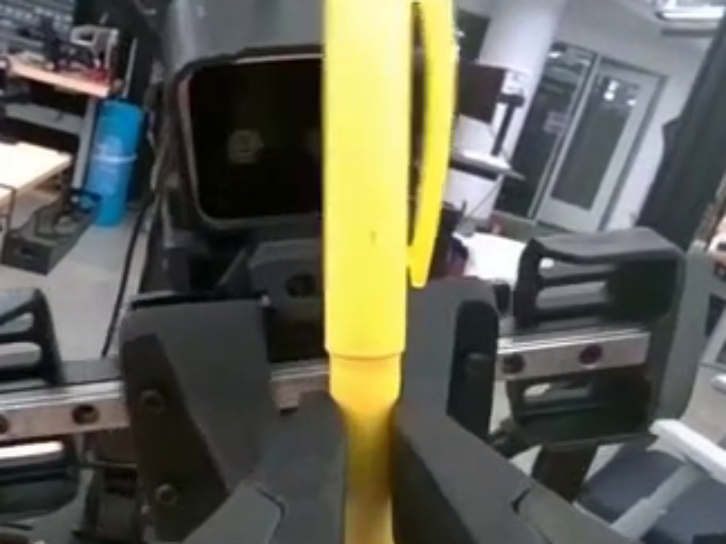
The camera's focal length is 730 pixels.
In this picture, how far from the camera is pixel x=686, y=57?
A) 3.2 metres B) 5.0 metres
B
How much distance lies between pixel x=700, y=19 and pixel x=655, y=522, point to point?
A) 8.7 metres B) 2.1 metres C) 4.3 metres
C
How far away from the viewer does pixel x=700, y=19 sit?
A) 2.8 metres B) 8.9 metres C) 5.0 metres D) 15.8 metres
C
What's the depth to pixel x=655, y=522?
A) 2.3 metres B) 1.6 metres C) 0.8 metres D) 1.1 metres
B
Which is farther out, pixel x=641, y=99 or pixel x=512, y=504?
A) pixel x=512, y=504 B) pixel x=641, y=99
B
